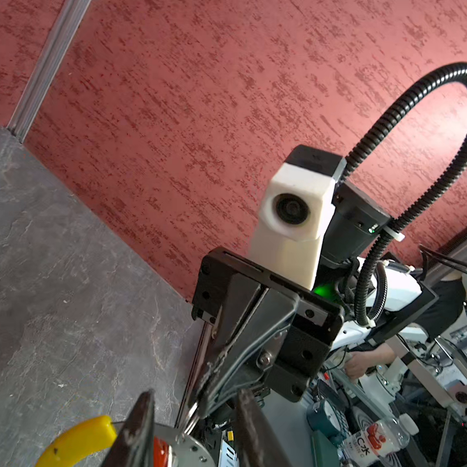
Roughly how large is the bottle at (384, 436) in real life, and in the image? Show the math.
True size ≈ 17.9 cm
Edge pixels: (347, 456), (414, 422)
Apparent size = √((414 - 347)² + (456 - 422)²) = 75 px
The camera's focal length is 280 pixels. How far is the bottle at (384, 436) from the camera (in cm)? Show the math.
Distance from the camera = focal length · true size / apparent size = 280 · 17.9 / 75 = 66.8 cm
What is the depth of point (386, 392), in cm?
118.7
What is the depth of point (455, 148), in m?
0.596
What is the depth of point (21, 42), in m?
0.621
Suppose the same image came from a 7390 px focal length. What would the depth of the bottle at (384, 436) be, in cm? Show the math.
Distance from the camera = focal length · true size / apparent size = 7390 · 17.9 / 75 = 1763.7 cm
